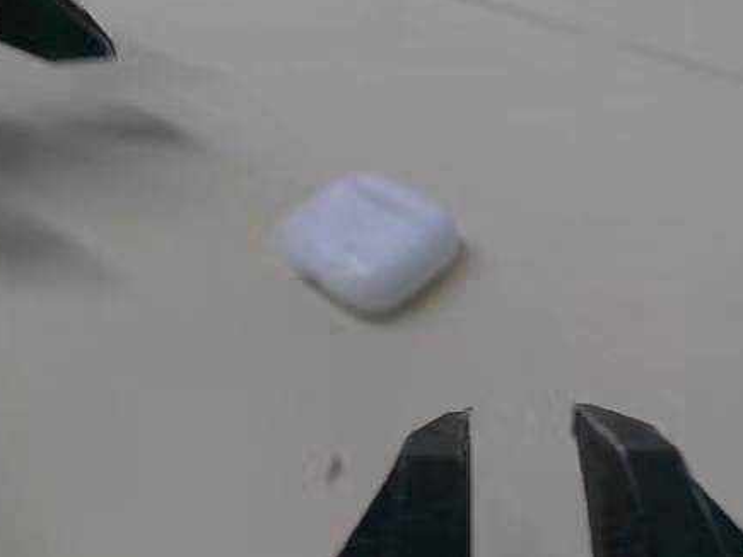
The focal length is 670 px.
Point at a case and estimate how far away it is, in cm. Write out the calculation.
Pixel: (368, 241)
Endpoints: (320, 288), (418, 190)
Size in the image = √((418 - 320)² + (288 - 190)²) = 139 px
Actual size ≈ 4.6 cm
Distance from the camera = focal length · actual size / size in the image = 670 · 4.6 / 139 = 22.2 cm
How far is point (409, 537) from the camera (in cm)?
6.7
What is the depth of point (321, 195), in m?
0.226
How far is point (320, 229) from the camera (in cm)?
21.6
